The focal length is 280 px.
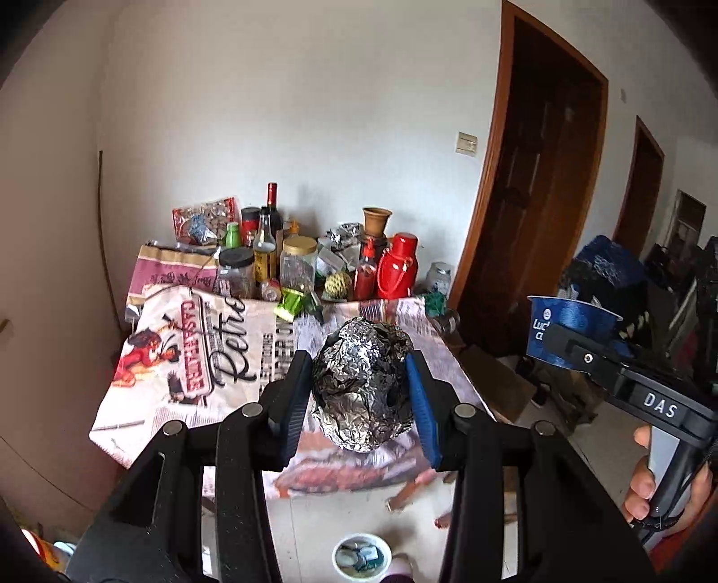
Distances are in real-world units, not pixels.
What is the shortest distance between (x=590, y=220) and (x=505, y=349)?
1110mm

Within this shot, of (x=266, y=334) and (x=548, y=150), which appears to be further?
(x=548, y=150)

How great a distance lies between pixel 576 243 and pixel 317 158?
152.3 cm

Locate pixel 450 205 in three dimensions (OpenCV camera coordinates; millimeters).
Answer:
(364, -333, 1027)

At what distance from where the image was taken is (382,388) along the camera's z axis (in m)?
0.100

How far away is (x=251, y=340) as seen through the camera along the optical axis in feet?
1.885

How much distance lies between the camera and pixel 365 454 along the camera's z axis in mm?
381

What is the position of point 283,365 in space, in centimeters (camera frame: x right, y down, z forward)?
(-15.4, 15.5, 52.7)

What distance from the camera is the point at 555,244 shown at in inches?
54.68

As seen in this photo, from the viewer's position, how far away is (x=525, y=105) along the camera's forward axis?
4.288 feet

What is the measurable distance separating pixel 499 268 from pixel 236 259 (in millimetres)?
1814

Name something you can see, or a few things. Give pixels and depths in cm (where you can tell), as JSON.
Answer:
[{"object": "small white bin", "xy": [361, 556]}, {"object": "red thermos", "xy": [397, 269], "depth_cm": 71.0}, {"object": "printed cloth", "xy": [198, 350], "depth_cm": 51.5}]

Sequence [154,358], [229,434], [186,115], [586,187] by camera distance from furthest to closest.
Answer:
1. [586,187]
2. [186,115]
3. [154,358]
4. [229,434]

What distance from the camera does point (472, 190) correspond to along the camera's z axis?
3.300 feet

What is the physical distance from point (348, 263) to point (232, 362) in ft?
1.652

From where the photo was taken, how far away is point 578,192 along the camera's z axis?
3.819ft

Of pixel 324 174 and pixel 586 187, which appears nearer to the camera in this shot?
pixel 324 174

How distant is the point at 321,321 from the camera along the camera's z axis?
26.16 inches
